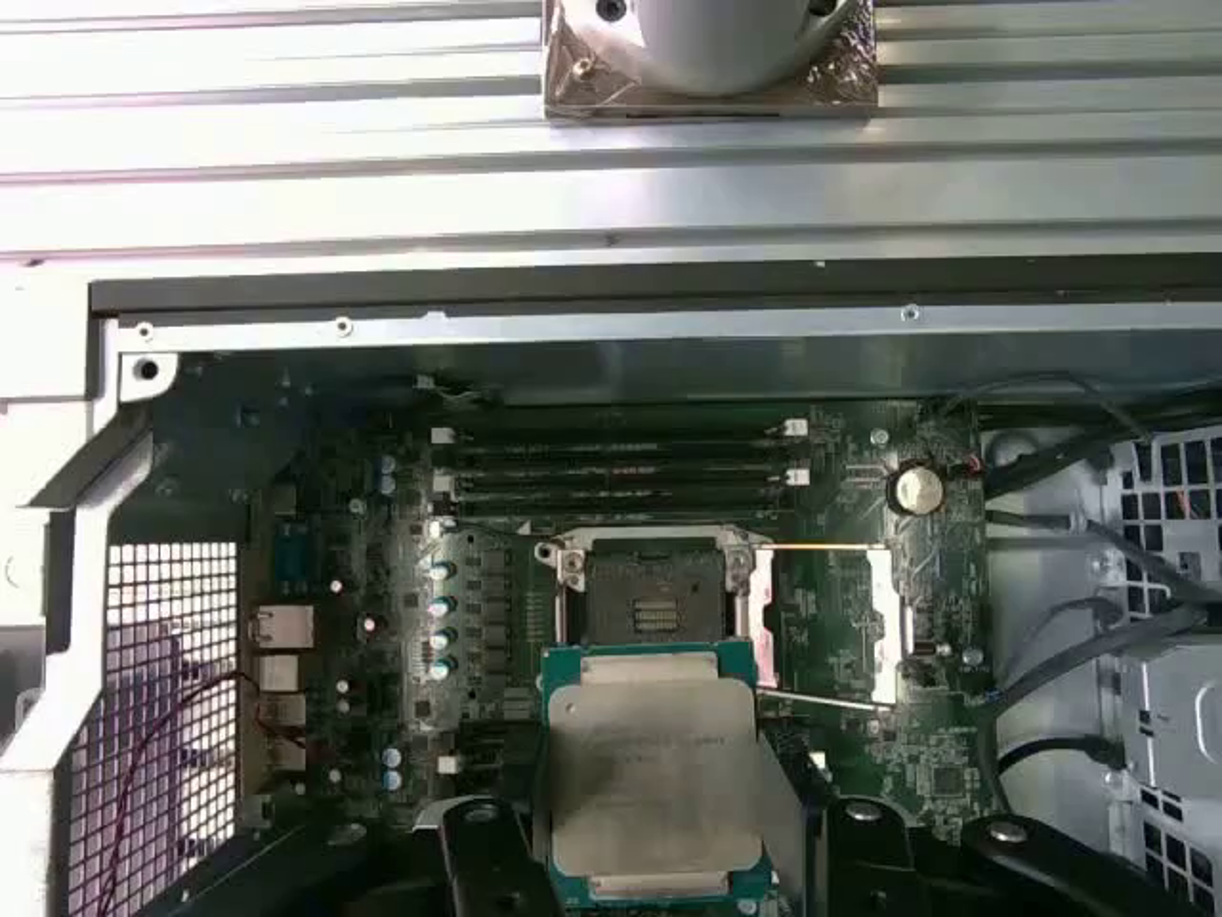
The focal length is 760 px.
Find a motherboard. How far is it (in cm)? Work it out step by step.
Location: (455, 539)
Opposite edges: (314, 620), (988, 620)
Size in pixels = 988 − 314 = 674 px
Actual size ≈ 28.1 cm
Depth = focal length × actual size / size in pixels = 760 × 28.1 / 674 = 31.7 cm
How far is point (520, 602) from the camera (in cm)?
32.6
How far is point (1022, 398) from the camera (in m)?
0.330
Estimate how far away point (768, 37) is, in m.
0.324
